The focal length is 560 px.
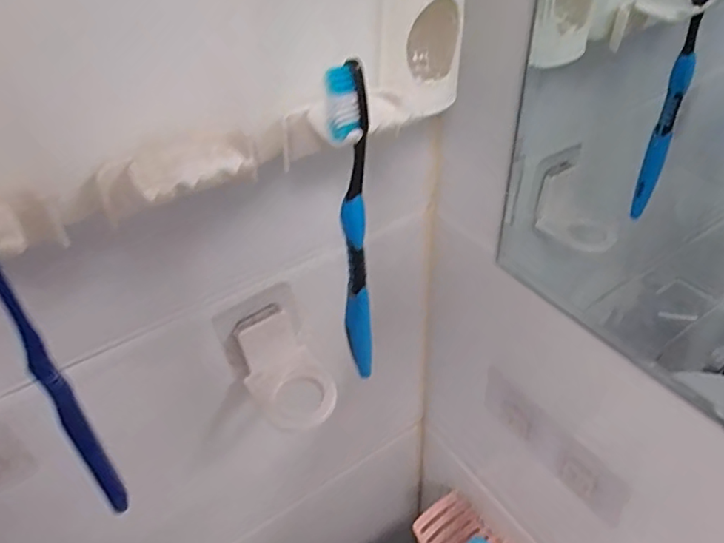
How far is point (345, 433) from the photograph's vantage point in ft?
1.851

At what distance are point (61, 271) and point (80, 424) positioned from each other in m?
0.084

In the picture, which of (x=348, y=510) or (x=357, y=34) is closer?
(x=357, y=34)

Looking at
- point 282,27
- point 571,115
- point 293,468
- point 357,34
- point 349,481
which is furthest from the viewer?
point 349,481

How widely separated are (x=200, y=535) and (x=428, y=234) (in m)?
0.345

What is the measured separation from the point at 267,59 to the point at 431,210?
0.241m

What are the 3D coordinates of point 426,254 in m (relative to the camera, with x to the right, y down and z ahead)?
(0.055, -0.015, 0.479)

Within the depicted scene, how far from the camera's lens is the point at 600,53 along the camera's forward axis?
44.2 cm

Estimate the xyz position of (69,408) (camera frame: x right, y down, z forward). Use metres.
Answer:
(-0.119, 0.056, 0.230)

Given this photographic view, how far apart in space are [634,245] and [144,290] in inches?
24.11

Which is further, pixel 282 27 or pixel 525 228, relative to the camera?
pixel 525 228

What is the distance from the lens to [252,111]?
24.1cm

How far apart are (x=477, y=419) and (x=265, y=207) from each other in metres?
0.440

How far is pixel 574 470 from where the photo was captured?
0.436 m

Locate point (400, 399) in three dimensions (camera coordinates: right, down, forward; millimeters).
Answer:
(41, 135, 591)

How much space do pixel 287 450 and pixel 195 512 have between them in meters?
0.093

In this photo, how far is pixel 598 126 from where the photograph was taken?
0.529m

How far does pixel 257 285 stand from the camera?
1.272 ft

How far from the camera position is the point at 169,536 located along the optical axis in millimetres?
489

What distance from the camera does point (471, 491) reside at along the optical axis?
2.104 ft

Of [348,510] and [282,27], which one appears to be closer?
[282,27]

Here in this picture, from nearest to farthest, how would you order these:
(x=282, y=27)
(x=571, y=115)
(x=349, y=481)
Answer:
(x=282, y=27)
(x=571, y=115)
(x=349, y=481)

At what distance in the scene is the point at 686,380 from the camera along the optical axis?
722mm
